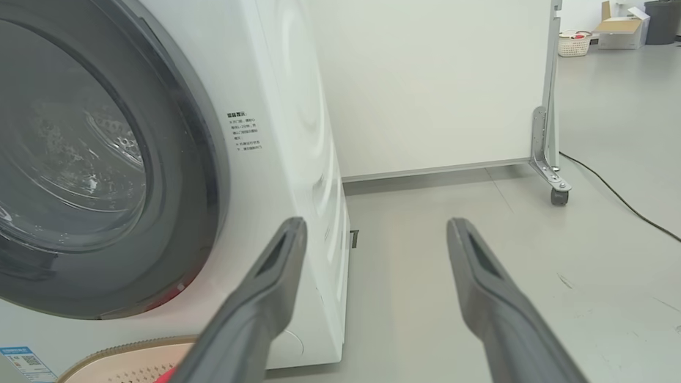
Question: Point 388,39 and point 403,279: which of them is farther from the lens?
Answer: point 388,39

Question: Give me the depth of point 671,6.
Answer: 98.6 inches

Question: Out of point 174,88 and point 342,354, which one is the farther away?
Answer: point 342,354

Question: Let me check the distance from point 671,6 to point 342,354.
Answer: 138.5 inches

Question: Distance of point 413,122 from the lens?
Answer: 40.6 inches

